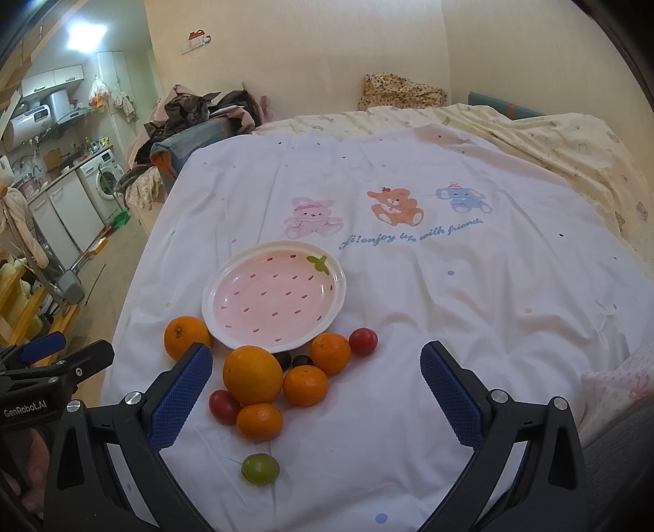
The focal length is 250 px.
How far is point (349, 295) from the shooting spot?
0.330m

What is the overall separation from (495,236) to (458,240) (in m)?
0.074

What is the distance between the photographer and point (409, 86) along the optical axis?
1.269m

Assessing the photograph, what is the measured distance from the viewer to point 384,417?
0.197 m

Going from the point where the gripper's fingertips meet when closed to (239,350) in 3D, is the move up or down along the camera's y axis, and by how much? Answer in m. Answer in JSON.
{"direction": "down", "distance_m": 0.038}

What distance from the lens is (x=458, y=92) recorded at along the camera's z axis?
4.117 feet

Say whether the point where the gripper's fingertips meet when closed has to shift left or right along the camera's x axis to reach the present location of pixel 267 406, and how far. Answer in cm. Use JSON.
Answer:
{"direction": "left", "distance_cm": 4.7}

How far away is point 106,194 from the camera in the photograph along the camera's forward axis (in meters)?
1.890

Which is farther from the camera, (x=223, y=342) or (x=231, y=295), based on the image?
(x=231, y=295)

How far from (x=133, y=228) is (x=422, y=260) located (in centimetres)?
238.8

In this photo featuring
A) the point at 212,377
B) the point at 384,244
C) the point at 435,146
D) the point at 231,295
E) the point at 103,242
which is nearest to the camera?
the point at 212,377

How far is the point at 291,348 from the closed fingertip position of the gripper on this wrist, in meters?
0.143

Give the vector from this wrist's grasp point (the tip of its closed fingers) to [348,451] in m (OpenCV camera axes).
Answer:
(0.026, 0.118, 0.047)

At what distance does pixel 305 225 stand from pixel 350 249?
4.63 inches

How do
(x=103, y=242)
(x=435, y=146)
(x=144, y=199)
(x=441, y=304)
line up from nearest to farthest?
(x=441, y=304)
(x=435, y=146)
(x=144, y=199)
(x=103, y=242)

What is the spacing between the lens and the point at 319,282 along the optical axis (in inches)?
14.07

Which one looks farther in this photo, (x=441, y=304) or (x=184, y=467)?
(x=441, y=304)

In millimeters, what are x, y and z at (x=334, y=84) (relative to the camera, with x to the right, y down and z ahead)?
(117, -1240, 1320)

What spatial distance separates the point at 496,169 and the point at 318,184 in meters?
0.516

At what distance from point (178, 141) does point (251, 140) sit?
32.1 centimetres

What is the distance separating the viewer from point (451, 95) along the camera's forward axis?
1328 millimetres

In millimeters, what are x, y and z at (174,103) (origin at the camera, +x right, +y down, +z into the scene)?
(-555, -657, 700)

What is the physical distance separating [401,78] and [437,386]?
185.3 cm

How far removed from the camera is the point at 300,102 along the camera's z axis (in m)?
1.378

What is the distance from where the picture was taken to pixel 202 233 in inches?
18.55

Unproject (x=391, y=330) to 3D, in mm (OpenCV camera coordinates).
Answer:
(86, 67, 280)

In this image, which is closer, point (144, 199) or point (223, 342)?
point (223, 342)
